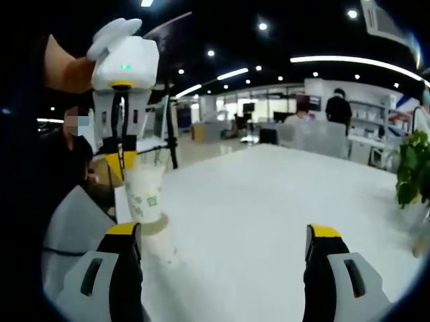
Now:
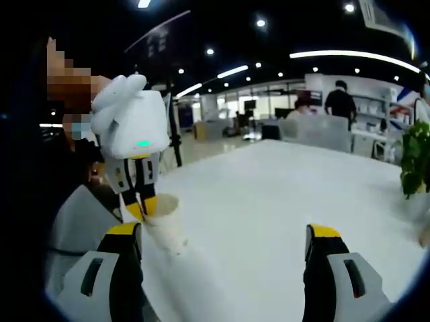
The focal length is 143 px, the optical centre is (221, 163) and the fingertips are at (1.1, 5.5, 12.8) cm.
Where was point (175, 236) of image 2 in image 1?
[166, 243]
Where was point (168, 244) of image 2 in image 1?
[159, 253]
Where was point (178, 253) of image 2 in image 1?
[169, 262]
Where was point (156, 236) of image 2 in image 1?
[146, 243]
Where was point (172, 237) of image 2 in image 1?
[162, 246]
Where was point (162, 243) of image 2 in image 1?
[152, 251]
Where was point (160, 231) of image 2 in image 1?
[151, 240]
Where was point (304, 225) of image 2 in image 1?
[304, 226]
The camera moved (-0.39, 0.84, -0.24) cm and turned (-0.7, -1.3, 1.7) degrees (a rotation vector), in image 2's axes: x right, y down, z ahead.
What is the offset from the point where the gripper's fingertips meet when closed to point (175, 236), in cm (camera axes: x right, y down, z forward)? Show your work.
Match in image 1: (166, 243)
Lens distortion: too large to triangulate
Depth by eye: about 21.1 cm
Right of the camera: about -8.0 cm
Down from the camera: about 12.5 cm
Offset = (right, down, depth) - fingertips = (-8.0, 12.5, 21.1) - (1.1, 5.5, 12.8) = (-9.1, 7.0, 8.3) cm
Between the fingers? no
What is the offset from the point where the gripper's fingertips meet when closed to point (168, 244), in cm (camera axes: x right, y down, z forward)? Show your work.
Match in image 1: (159, 253)
Lens distortion: too large to triangulate
Depth by eye: about 21.0 cm
Right of the camera: about -9.4 cm
Down from the camera: about 14.5 cm
Offset = (right, down, depth) - fingertips = (-9.4, 14.5, 21.0) - (1.1, 5.5, 12.8) = (-10.5, 9.0, 8.2) cm
Between the fingers? no
